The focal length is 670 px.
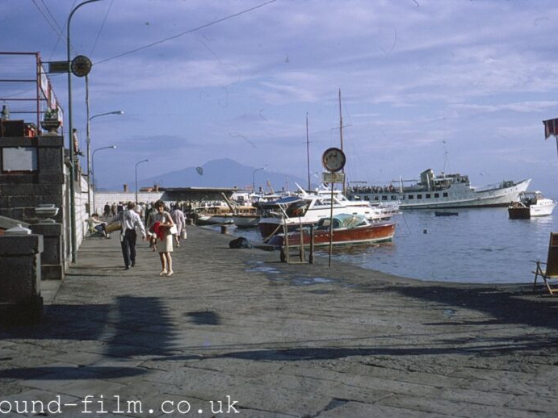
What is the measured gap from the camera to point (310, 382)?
5.39 meters

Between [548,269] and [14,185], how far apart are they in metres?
9.87

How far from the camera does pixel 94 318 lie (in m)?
8.68

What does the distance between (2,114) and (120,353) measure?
35.2 ft

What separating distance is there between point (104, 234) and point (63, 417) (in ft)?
80.2

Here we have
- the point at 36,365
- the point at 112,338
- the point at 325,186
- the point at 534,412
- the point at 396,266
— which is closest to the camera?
the point at 534,412

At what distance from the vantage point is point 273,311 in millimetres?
9062

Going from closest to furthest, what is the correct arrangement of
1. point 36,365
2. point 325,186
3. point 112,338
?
point 36,365 < point 112,338 < point 325,186

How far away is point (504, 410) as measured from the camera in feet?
15.2

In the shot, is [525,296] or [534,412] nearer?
[534,412]

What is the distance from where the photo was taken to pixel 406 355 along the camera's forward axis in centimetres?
630

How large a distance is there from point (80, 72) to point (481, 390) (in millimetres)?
13112

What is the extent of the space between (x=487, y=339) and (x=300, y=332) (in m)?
2.01

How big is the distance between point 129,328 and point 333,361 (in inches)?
114

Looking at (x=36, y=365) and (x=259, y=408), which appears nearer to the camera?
(x=259, y=408)

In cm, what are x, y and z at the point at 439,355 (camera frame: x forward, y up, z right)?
(629, -138, 152)

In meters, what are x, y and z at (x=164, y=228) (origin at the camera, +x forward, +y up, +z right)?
(13.98, -0.42, -2.41)

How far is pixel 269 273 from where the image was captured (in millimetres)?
14851

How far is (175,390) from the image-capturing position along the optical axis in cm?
521

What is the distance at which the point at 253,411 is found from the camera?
4679mm

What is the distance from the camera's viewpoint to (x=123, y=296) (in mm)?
10825

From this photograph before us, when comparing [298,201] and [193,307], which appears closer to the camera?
[193,307]

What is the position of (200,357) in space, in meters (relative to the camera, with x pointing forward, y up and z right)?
(6.29, -1.41, -0.74)
